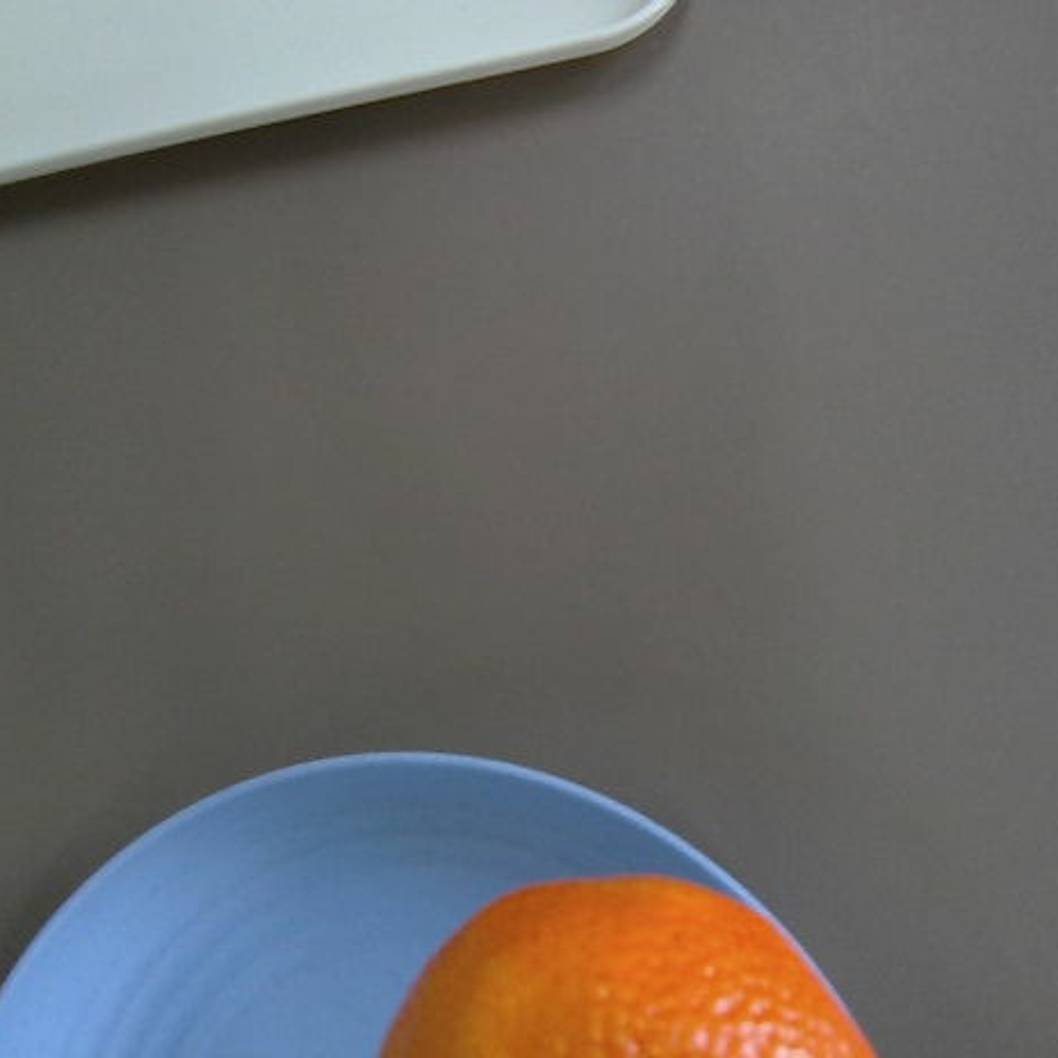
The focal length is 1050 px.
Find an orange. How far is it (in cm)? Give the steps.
Location: (589, 986)
Opposite edges: (416, 985), (826, 985)
Apparent size = 826 - 416 = 410 px
Actual size ≈ 6.2 cm
Distance from the camera = focal length · actual size / apparent size = 1050 · 6.2 / 410 = 15.9 cm
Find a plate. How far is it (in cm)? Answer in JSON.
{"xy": [240, 956], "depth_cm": 26.7}
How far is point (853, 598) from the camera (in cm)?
26.8
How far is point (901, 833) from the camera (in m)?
0.259
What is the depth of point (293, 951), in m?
0.267
